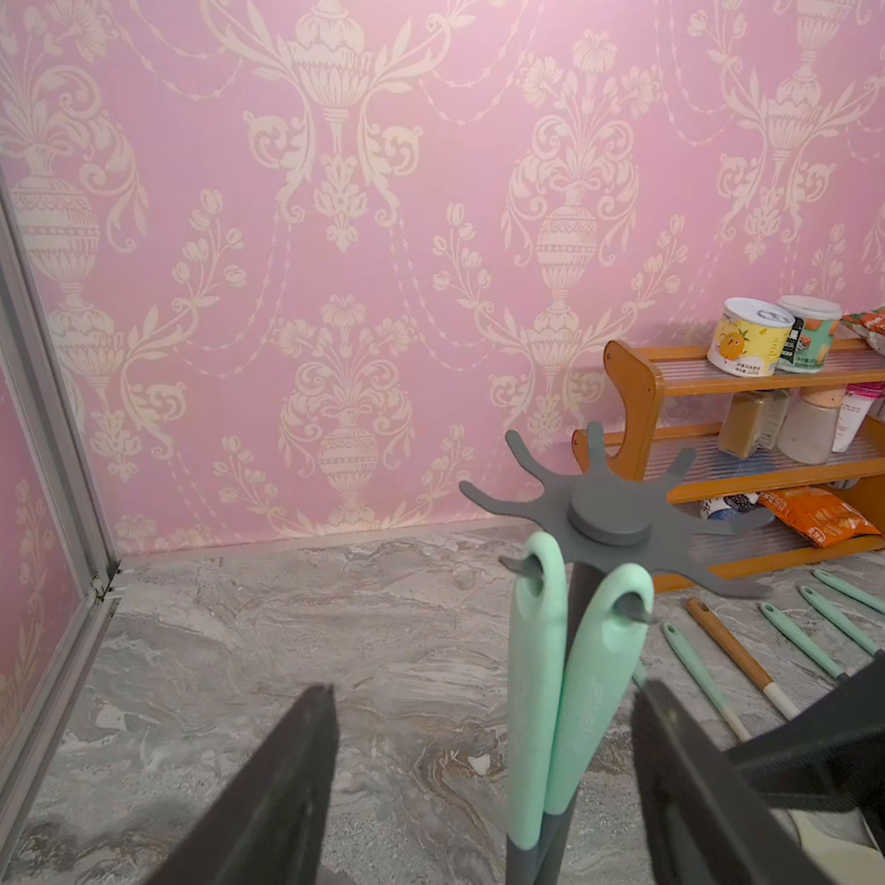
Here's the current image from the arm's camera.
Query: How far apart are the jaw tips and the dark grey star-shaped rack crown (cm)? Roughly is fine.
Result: The gap is 8 centimeters.
